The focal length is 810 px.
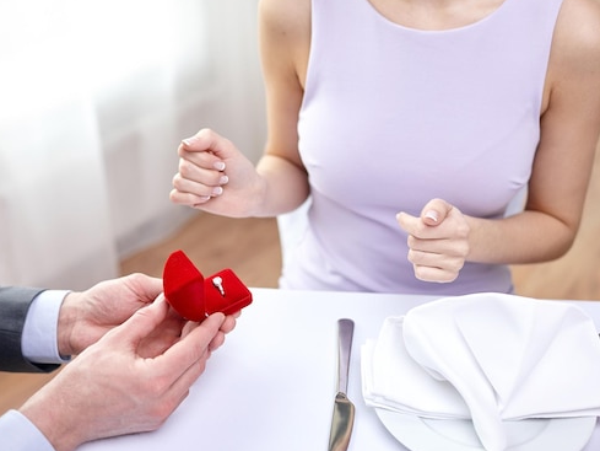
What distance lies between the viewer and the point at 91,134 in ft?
6.93

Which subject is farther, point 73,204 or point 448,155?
point 73,204

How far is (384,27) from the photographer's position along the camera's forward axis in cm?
118

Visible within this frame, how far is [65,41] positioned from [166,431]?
1.37 metres

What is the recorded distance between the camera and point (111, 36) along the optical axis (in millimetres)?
2218

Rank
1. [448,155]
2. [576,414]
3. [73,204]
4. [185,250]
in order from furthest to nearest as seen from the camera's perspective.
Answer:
1. [185,250]
2. [73,204]
3. [448,155]
4. [576,414]

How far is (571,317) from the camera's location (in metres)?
0.88

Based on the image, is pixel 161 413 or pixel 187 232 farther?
pixel 187 232

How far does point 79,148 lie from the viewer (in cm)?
210

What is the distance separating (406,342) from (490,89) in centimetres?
47

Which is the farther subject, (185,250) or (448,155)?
(185,250)

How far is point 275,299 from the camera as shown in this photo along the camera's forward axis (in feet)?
3.38

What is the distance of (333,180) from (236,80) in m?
1.52

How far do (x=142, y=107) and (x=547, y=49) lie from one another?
1.54 meters

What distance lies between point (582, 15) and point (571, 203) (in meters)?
0.28

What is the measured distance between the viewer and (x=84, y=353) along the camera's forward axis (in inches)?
34.0

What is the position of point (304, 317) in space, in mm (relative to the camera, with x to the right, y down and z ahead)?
(6, 113, 995)

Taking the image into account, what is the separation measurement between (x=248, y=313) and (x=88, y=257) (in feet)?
4.45

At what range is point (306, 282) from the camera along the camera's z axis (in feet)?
4.59

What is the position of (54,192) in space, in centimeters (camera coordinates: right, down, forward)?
(-64, -9, 210)

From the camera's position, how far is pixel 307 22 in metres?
1.23

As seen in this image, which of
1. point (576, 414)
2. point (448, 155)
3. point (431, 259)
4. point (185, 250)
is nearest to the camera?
point (576, 414)

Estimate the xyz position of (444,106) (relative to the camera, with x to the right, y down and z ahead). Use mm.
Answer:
(214, -176, 1189)
